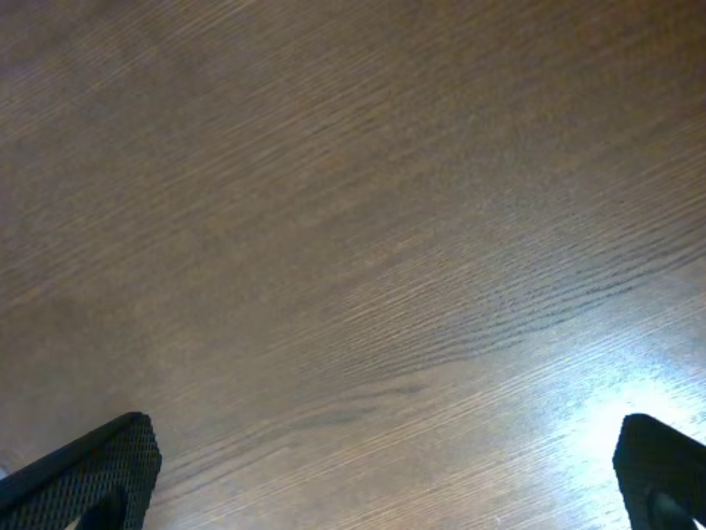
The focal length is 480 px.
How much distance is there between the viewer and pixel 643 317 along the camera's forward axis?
1.019 ft

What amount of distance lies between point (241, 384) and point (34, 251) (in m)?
0.17

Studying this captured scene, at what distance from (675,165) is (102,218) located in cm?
38.5

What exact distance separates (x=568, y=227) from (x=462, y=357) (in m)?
0.11

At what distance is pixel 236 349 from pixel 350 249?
10.8 cm

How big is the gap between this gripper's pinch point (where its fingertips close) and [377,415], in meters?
0.25

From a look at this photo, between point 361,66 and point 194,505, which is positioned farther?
point 194,505

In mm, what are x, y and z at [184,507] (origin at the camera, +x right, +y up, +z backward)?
(-124, -180, -361)

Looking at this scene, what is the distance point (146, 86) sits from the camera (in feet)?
1.06

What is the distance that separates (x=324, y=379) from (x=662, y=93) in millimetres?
293

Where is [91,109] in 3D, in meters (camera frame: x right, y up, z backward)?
(-0.173, 0.103, -0.327)

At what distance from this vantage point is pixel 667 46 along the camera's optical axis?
0.29m

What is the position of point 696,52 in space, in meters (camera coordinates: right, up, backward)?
(0.218, 0.135, -0.286)

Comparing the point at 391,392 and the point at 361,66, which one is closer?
the point at 361,66

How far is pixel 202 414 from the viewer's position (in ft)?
1.15

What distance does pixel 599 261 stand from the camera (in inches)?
12.15

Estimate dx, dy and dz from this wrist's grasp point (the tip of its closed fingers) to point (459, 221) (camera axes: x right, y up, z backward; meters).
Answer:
(0.065, 0.063, -0.219)

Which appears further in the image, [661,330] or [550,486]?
[550,486]

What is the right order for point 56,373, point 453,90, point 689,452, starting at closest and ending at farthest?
point 689,452 < point 453,90 < point 56,373

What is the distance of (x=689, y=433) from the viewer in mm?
318

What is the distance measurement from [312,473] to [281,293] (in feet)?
0.44

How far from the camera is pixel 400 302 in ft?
1.07

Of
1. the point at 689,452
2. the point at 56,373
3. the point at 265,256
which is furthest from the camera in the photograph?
the point at 56,373

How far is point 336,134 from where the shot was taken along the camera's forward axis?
31.4 cm

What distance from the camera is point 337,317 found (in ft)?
1.08

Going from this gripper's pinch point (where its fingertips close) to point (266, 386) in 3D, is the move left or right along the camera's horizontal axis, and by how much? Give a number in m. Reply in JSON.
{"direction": "left", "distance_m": 0.066}

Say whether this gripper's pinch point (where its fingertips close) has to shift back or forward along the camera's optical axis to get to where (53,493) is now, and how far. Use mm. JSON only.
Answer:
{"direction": "back", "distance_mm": 24}
